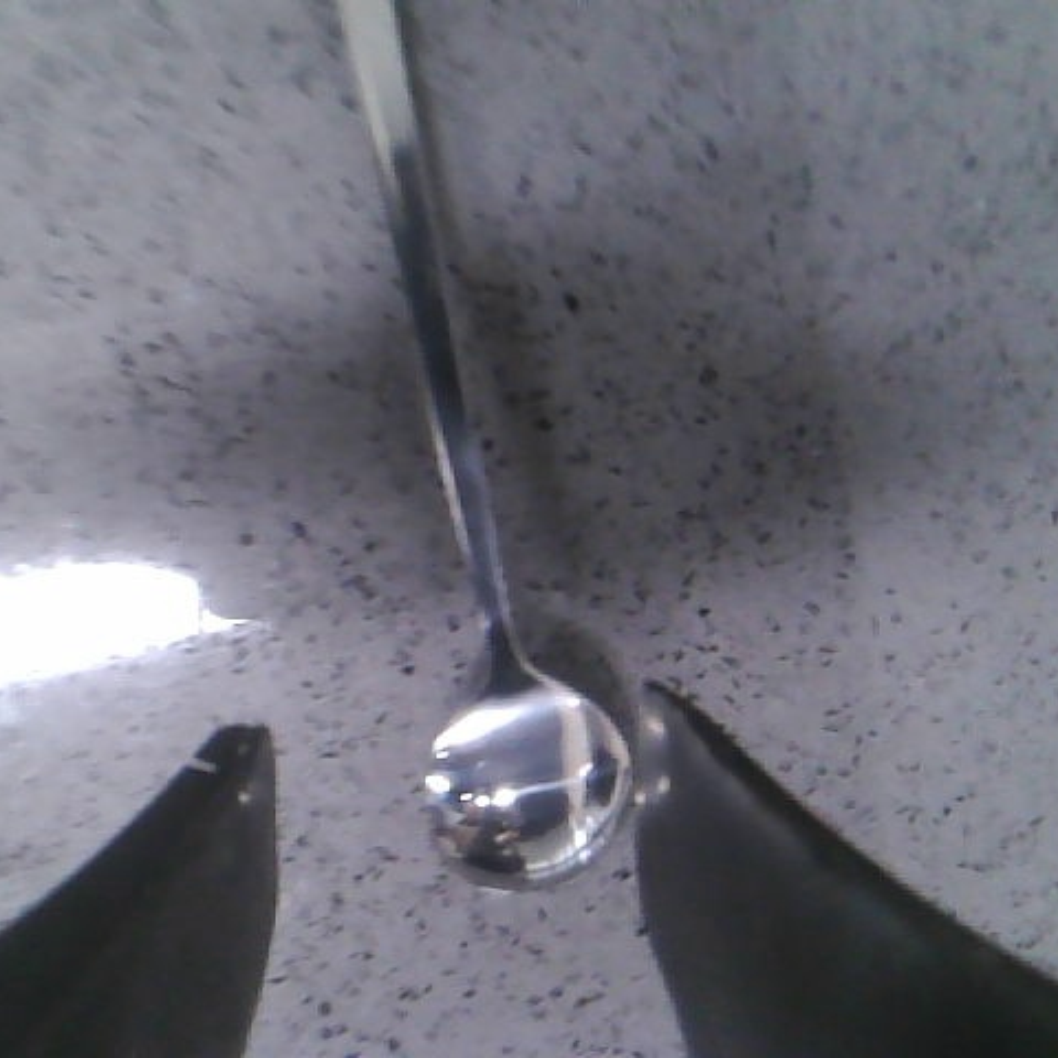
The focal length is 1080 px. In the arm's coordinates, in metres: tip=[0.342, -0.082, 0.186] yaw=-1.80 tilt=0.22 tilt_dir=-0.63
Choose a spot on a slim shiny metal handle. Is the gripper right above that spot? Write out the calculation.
Slim shiny metal handle: at (457, 461)
Going straight down, the gripper lands at: (429, 621)
Error right in the picture ≈ 0.006 m
Error up in the picture ≈ 0.028 m
Picture right, in the arm's axes = (cos(yaw), sin(yaw)) = (cos(-1.80), sin(-1.80)) = (-0.227, -0.974)
Picture up, in the arm's axes = (-sin(yaw), cos(yaw)) = (0.974, -0.227)
Move = error right × picture right + error up × picture up = 0.006 × (-0.227, -0.974) + 0.028 × (0.974, -0.227) = (0.026, -0.012) m
Goal = tip + move = (0.342, -0.082) + (0.026, -0.012) = (0.368, -0.094) m
Length of the move = √(0.026² + (-0.012)²) = 0.029 m
Lined up (within 0.02 m)? 0.029 ≥ 0.02, so no
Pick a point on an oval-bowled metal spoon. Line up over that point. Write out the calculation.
Oval-bowled metal spoon: at (530, 761)
Going straight down, the gripper lands at: (429, 621)
Error right in the picture ≈ 0.017 m
Error up in the picture ≈ -0.027 m
Picture right, in the arm's axes = (cos(yaw), sin(yaw)) = (cos(-1.80), sin(-1.80)) = (-0.227, -0.974)
Picture up, in the arm's axes = (-sin(yaw), cos(yaw)) = (0.974, -0.227)
Move = error right × picture right + error up × picture up = 0.017 × (-0.227, -0.974) + (-0.027) × (0.974, -0.227) = (-0.030, -0.010) m
Goal = tip + move = (0.342, -0.082) + (-0.030, -0.010) = (0.312, -0.092) m
Length of the move = √((-0.030)² + (-0.010)²) = 0.032 m
Lined up before moving (within 0.02 m)? 0.032 ≥ 0.02, so no
